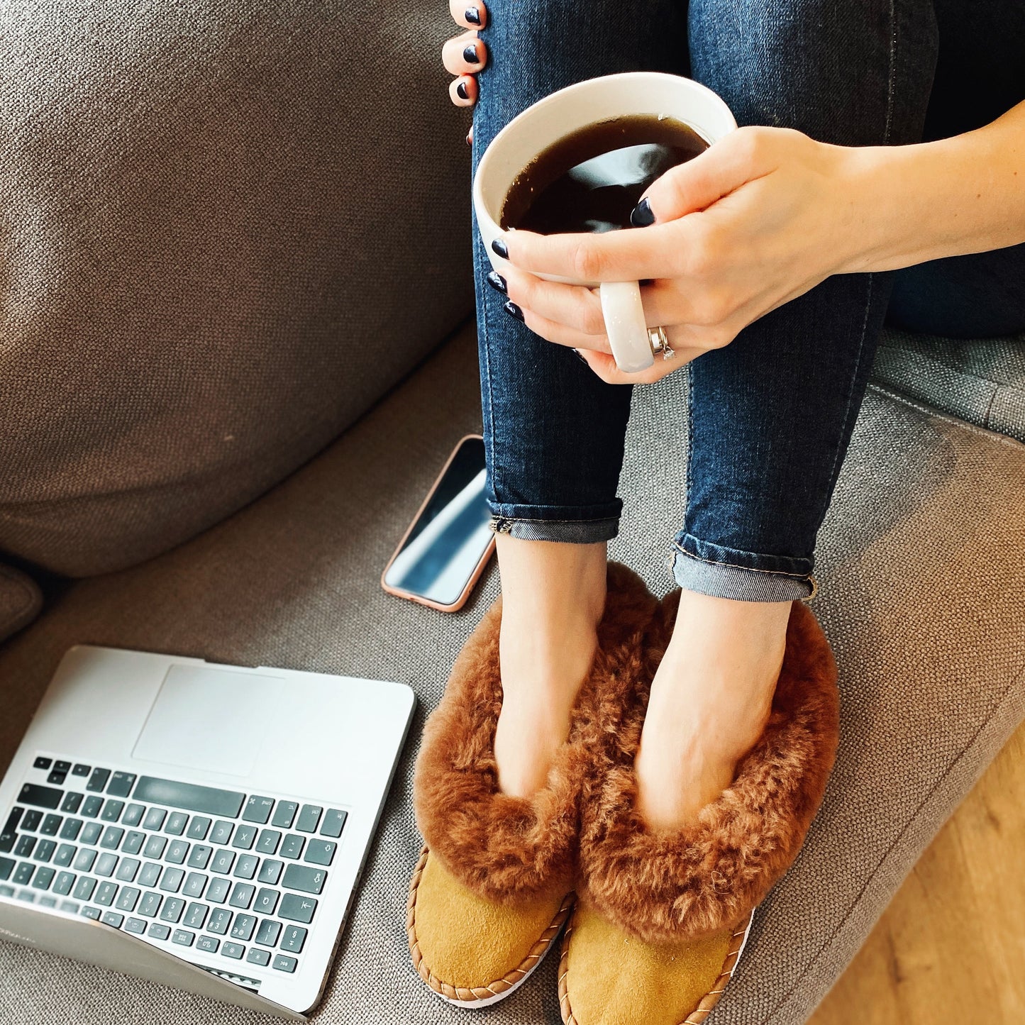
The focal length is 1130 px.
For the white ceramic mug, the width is 11.3 cm.
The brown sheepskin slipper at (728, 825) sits 60.3 cm from the camera.
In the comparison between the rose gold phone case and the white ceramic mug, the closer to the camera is the white ceramic mug.
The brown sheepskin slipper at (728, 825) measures 12.3 cm across.
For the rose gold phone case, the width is 6.5 cm.
